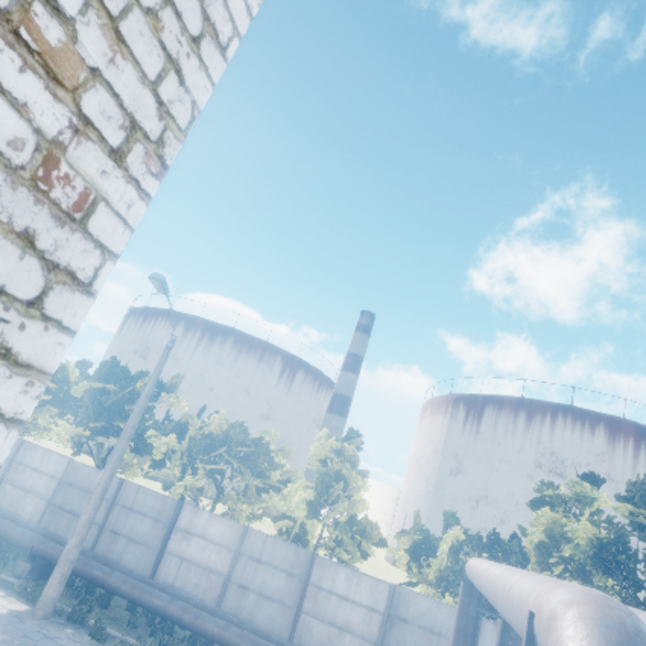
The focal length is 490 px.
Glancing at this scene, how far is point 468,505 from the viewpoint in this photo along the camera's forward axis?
7784 centimetres

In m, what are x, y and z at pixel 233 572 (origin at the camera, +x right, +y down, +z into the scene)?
(-3.29, 9.15, 18.65)

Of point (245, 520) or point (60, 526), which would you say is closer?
point (60, 526)

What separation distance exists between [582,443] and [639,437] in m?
8.13

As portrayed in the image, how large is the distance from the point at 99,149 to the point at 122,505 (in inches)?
820

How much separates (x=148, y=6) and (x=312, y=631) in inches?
750

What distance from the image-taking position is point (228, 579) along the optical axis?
730 inches

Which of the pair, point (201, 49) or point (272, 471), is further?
point (272, 471)

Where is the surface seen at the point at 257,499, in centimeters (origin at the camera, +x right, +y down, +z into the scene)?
(-320, 865, 2475)

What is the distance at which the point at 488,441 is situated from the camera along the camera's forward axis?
263 ft

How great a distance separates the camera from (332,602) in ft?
57.1

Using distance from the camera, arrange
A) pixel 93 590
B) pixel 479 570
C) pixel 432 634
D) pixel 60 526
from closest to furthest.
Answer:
pixel 479 570 → pixel 432 634 → pixel 93 590 → pixel 60 526

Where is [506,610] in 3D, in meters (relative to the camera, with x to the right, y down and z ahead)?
(1.72, 2.66, 4.68)

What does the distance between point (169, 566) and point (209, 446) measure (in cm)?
609

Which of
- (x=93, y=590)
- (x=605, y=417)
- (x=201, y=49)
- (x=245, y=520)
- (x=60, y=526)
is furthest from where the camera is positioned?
(x=605, y=417)

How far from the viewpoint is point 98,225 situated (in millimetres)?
2780

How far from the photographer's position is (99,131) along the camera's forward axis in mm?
2629

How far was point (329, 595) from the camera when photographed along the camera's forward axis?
17509 millimetres

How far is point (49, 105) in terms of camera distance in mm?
2324

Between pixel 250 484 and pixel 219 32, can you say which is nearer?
pixel 219 32

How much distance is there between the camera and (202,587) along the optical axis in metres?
18.7

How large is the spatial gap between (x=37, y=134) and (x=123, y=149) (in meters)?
0.57

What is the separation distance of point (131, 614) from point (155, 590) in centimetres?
220
